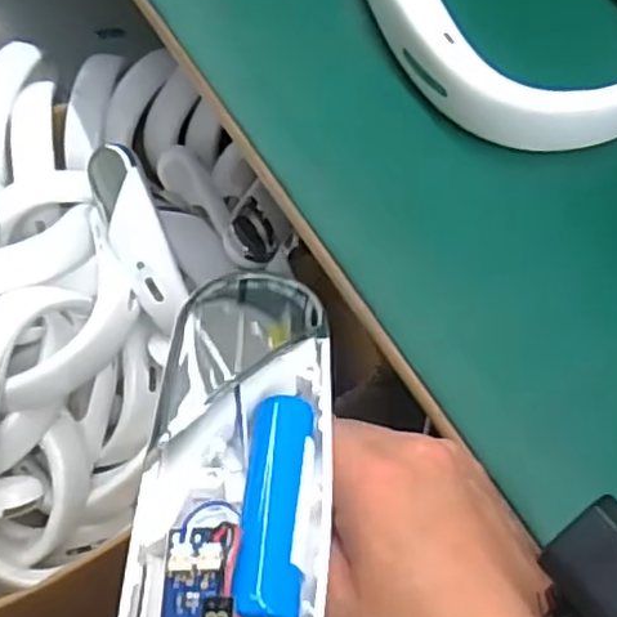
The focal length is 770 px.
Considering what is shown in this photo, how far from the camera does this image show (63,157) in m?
0.870

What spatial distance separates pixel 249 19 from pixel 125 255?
0.952ft

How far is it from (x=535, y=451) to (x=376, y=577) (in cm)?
11.3

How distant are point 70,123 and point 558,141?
614mm

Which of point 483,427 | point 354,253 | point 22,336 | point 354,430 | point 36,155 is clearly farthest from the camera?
point 36,155

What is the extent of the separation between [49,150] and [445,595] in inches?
28.65

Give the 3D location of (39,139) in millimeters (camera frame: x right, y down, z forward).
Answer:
(-297, -188, 862)

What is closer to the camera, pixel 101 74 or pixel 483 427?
pixel 483 427

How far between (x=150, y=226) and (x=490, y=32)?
352 millimetres

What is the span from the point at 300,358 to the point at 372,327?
0.148 m

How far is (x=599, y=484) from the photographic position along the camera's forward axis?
0.350 meters

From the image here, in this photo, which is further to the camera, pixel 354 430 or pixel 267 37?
pixel 267 37

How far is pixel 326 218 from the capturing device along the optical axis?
417 millimetres

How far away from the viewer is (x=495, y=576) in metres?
0.292

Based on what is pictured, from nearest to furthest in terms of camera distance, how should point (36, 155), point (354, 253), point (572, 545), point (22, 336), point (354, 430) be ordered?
point (572, 545)
point (354, 430)
point (354, 253)
point (22, 336)
point (36, 155)

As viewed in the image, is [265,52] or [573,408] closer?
[573,408]

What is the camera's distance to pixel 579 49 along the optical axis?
50.3cm

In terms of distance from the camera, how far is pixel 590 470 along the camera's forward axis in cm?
35.4

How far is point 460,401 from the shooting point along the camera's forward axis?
37.6cm

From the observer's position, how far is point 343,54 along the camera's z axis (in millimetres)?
491

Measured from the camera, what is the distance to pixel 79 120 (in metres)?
0.865

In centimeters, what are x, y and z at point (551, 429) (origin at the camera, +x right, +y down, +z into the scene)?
(11.8, 5.8, 36.9)

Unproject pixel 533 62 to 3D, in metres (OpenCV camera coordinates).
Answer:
(0.162, -0.177, 0.530)
